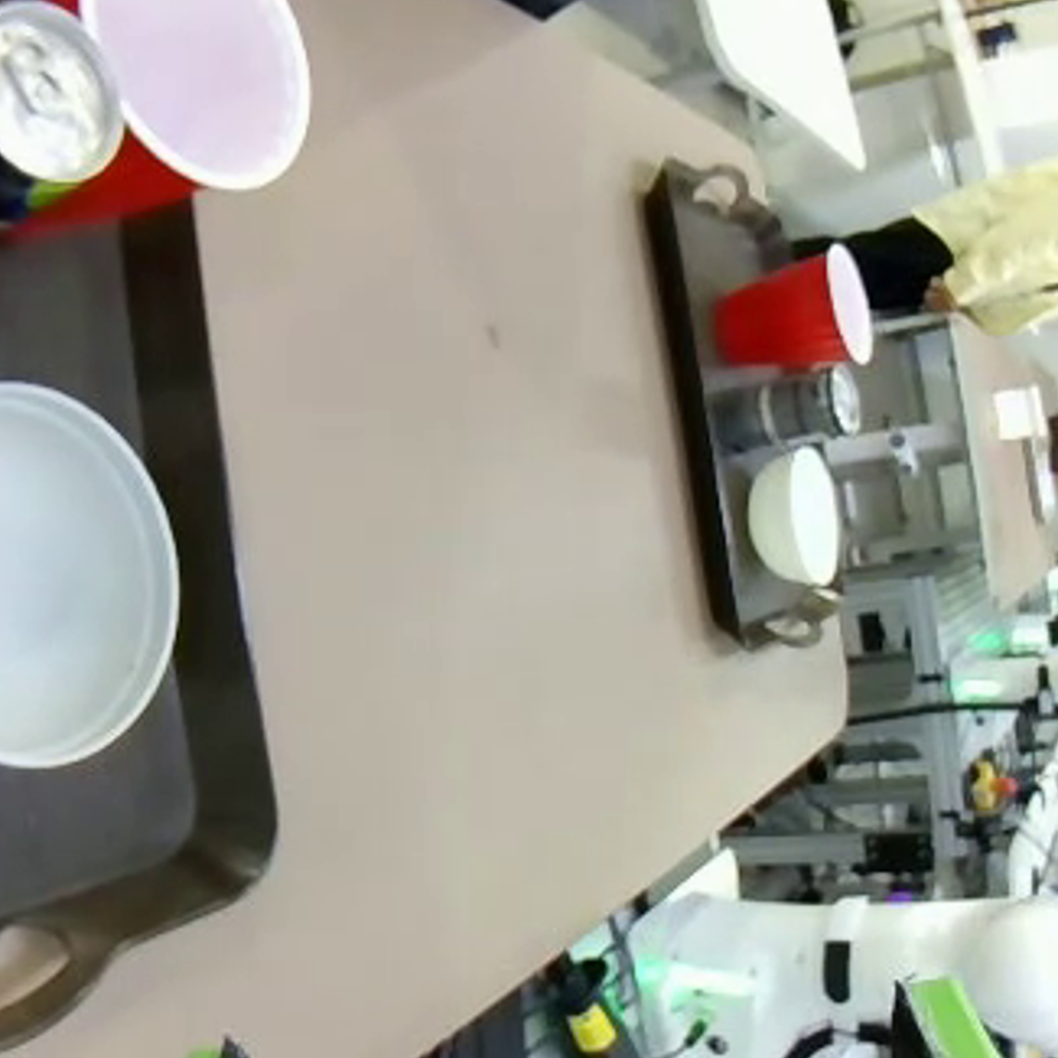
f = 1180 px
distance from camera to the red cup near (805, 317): 94.4 centimeters.
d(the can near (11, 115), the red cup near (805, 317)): 78.4 centimeters.
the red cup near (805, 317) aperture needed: 8.3 centimeters.
